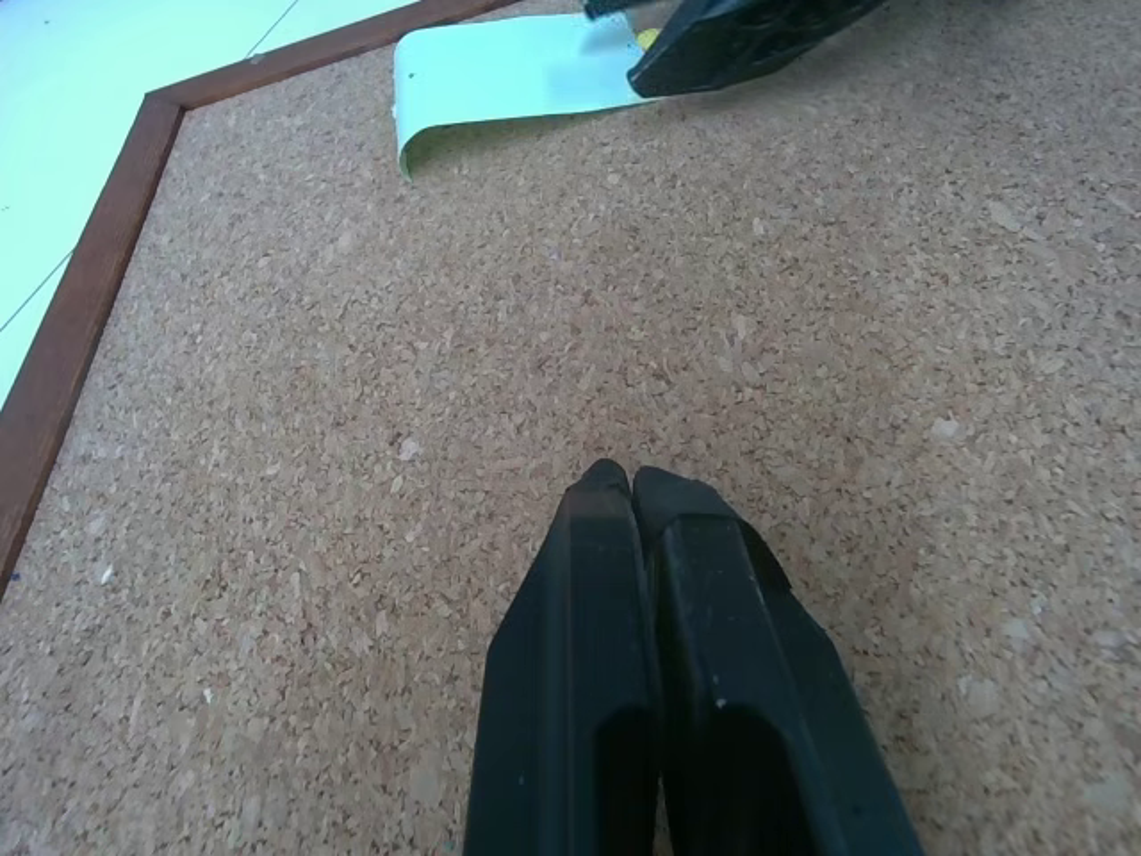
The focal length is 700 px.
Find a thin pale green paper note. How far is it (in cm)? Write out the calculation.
Location: (537, 63)
Opposite edges: (394, 108), (634, 34)
Size in the image = √((634 − 394)² + (108 − 34)²) = 251 px
Real size ≈ 6.7 cm
Distance = focal length × real size ÷ size in the image = 700 × 6.7 ÷ 251 = 18.7 cm
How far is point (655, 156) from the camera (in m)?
0.15
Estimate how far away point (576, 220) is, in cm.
14.9
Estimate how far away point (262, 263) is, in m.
0.17
